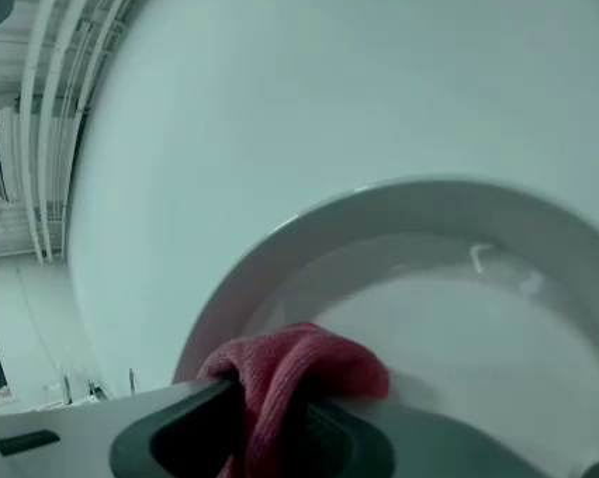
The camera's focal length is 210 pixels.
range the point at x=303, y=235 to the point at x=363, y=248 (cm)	3.2
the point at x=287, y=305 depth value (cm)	13.2
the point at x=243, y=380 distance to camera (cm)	7.7
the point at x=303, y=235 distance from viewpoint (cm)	10.8
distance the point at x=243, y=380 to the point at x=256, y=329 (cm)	6.1
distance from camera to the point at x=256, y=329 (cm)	13.7
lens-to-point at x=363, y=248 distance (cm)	11.0
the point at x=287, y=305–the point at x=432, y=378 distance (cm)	9.2
